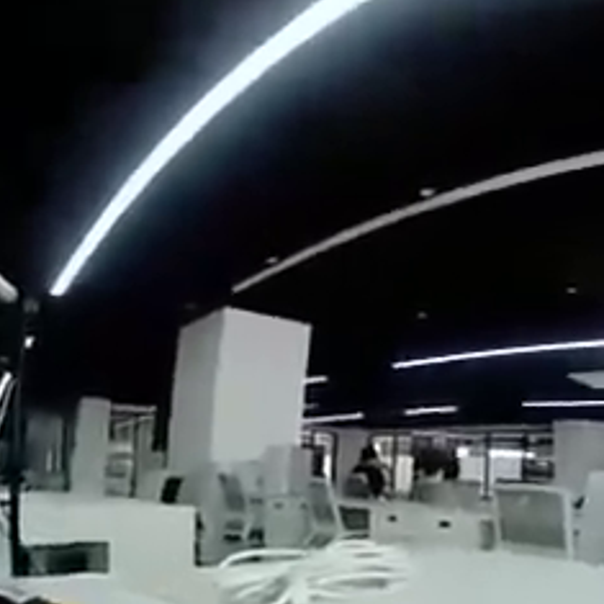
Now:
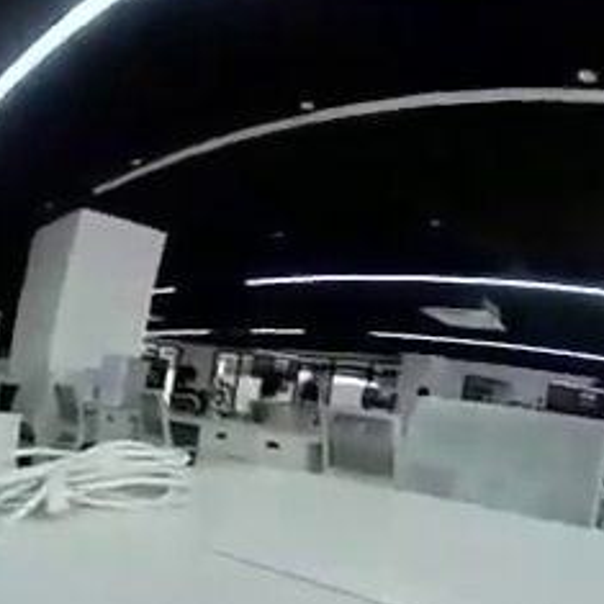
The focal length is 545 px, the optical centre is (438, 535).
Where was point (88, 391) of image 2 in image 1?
[253, 481]
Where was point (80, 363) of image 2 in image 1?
[243, 455]
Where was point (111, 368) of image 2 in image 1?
[274, 458]
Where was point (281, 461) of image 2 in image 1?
[454, 539]
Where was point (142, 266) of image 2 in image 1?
[291, 358]
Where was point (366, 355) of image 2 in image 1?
[519, 426]
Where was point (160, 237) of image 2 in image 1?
[305, 329]
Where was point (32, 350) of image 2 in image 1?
[191, 444]
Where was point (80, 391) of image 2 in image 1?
[245, 481]
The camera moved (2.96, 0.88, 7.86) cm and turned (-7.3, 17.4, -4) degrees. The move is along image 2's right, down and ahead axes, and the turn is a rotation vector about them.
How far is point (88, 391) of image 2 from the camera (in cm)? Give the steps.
Match in image 1: (253, 481)
Lens distortion: too large to triangulate
Depth by eye ≈ 343.9 cm
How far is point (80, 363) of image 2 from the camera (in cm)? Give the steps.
Match in image 1: (243, 455)
Lens distortion: too large to triangulate
Depth by eye ≈ 370.7 cm
